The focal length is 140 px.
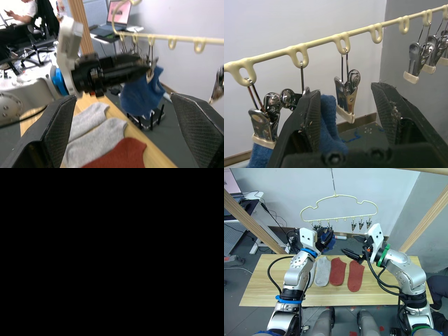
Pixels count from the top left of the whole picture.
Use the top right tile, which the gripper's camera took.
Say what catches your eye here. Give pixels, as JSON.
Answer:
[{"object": "clip hanger", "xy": [341, 36]}]

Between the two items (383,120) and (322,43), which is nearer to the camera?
(383,120)

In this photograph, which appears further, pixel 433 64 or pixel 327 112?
pixel 433 64

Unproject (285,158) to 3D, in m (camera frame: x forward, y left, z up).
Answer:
(0.058, 0.021, -0.032)

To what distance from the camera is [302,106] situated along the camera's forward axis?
3.15 inches

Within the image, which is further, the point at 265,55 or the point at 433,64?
the point at 433,64

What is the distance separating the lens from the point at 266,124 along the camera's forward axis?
128mm

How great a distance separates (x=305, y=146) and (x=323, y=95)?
0.241ft

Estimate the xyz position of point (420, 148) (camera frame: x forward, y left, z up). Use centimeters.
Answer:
(5.2, -3.3, -2.5)

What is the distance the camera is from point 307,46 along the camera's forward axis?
13.7cm

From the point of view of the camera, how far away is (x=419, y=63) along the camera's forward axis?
0.210 m

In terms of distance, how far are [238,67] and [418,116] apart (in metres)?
0.141

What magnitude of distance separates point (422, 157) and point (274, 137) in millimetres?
126

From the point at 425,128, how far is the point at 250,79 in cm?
14.1

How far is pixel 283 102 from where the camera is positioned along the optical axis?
0.386 ft

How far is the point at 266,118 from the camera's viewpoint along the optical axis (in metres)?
0.127

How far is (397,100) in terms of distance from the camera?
74mm

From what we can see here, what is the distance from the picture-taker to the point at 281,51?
0.129 metres
